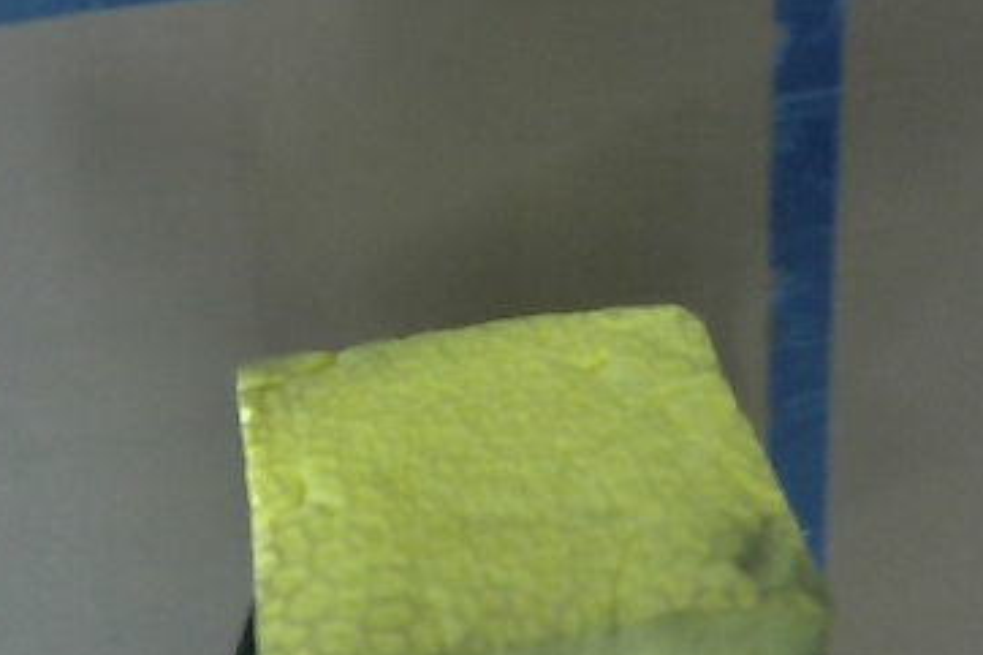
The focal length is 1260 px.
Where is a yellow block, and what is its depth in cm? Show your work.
Location: (541, 604)
Edges: (257, 597), (807, 555)
Span in pixels = √((807 − 257)² + (597 − 555)²) = 552 px
Physical span ≈ 5.4 cm
Depth = focal length × physical span ÷ span in pixels = 1260 × 5.4 ÷ 552 = 12.3 cm
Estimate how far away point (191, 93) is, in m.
0.169
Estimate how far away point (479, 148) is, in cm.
17.7
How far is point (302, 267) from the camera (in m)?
0.181
